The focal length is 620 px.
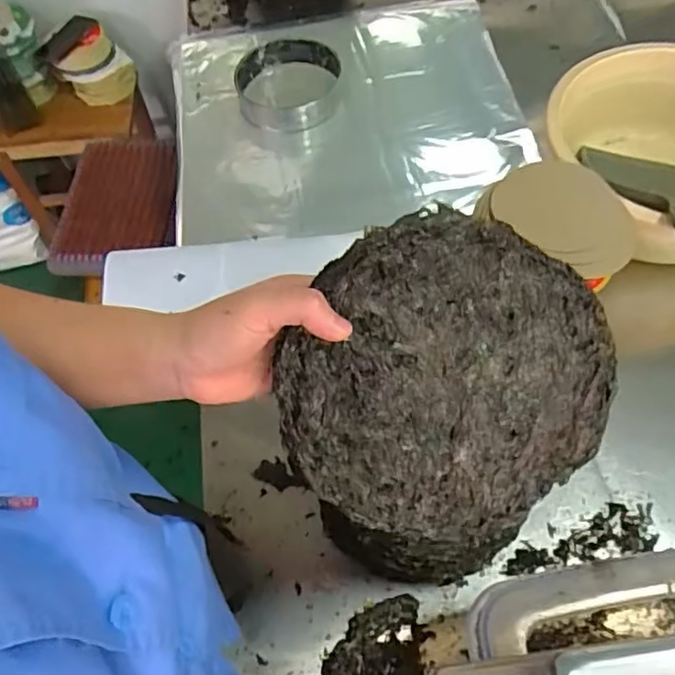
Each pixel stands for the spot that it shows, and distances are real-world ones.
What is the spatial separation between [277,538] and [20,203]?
1.44 meters

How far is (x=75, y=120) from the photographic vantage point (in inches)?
66.49

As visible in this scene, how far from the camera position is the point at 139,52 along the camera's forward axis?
177.1cm

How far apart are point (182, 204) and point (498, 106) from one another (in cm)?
56.7

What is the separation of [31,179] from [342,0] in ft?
3.77

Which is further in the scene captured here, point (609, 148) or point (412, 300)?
point (609, 148)

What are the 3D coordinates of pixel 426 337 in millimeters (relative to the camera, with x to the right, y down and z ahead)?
(53, 0, 366)

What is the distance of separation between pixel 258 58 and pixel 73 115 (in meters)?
0.80

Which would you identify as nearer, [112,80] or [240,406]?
[240,406]

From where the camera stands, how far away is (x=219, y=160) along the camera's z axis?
1.12 metres

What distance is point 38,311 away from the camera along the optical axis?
0.39m

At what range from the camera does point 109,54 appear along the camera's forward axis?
1.57 meters

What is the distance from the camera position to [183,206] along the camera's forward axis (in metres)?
1.06

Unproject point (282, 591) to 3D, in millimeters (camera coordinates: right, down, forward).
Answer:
(-62, 284, 693)

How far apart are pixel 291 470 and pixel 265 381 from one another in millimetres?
383

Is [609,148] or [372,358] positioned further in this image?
[609,148]

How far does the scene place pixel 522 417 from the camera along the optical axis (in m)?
0.38

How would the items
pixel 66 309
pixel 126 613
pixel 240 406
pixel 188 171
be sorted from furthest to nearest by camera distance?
pixel 188 171 → pixel 240 406 → pixel 66 309 → pixel 126 613

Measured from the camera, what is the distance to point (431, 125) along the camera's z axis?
1.09 m

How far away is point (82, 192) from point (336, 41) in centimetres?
63.0

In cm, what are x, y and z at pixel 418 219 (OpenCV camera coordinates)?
(4.6, -6.7, 35.4)

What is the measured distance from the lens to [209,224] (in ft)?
3.45

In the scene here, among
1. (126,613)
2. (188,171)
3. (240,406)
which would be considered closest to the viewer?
(126,613)
